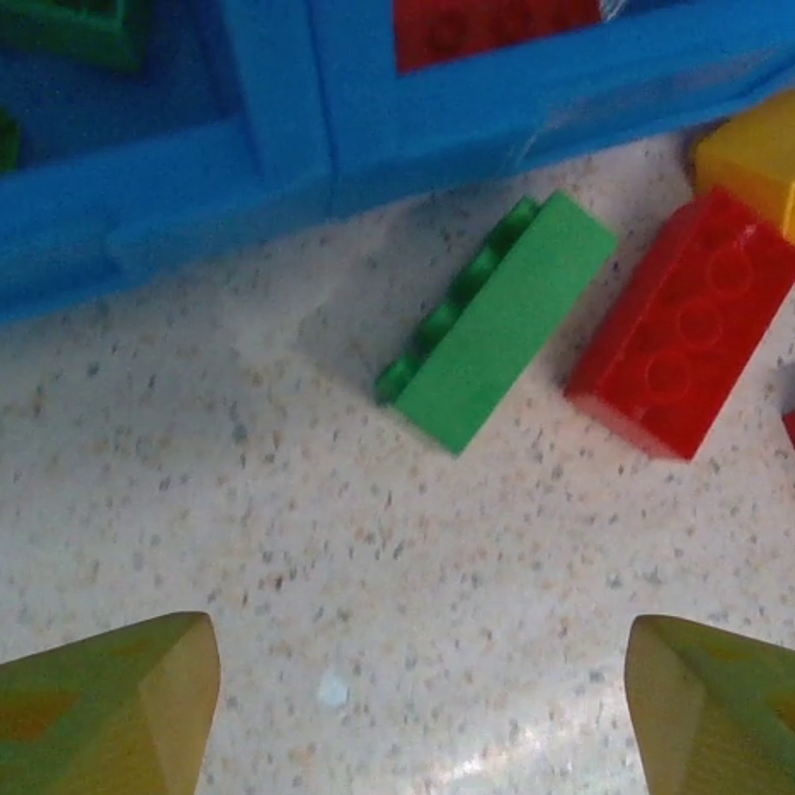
### After mirroring the image top-to-bottom, is the green lego @ 540,256 on the left or right side? Answer in JSON.
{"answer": "right"}

### To reach the red lego @ 666,358 starting at the green lego @ 540,256, which would be the wrong way to move in the image, left or right? Answer in JSON.
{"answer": "left"}

### Where, right or left, would the red lego @ 666,358 be in a left-right mirrored copy of the picture? Answer in JSON.
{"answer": "left"}

### Scanning this photo from bottom to top, which of the yellow lego @ 790,154 or the red lego @ 666,358 do you reach last? Answer in JSON.
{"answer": "the yellow lego"}

